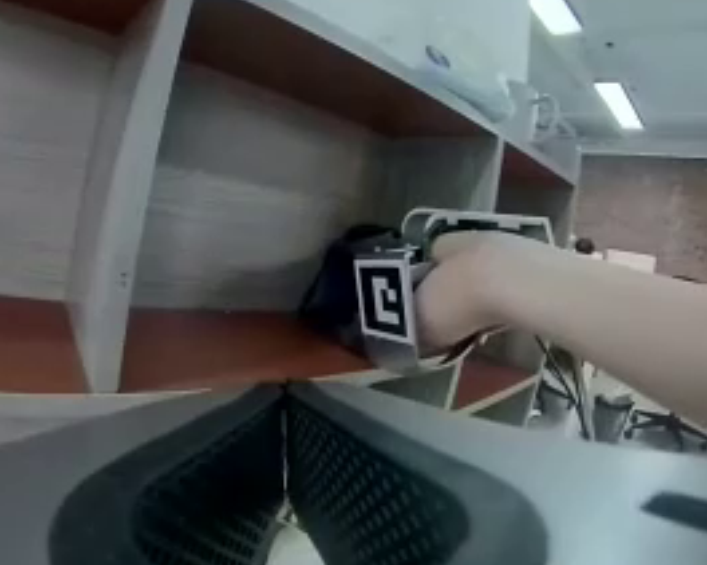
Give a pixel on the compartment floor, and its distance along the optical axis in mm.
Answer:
(210, 349), 271 mm

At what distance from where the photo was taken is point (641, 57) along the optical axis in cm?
263.5

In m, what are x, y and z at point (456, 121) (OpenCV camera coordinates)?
(0.094, -0.137, 0.335)

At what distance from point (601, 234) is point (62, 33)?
497.5cm

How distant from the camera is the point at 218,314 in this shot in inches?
13.42

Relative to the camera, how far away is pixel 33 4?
0.166 meters

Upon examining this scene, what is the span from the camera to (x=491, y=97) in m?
0.319

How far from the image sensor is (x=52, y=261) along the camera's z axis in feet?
0.799

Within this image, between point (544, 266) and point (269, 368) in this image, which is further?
point (269, 368)

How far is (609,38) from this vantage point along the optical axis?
249.5 centimetres

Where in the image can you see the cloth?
(336, 279)

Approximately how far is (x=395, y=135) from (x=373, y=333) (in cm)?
24.8

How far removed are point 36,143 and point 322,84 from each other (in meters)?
0.220

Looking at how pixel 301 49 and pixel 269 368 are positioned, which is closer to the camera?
pixel 301 49

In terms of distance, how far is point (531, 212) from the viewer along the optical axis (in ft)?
1.913

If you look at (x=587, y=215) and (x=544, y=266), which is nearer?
(x=544, y=266)

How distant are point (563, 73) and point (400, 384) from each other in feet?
12.329

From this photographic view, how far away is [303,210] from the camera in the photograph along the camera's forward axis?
0.386 meters

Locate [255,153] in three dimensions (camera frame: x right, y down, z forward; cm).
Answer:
(-8.5, -11.2, 33.4)
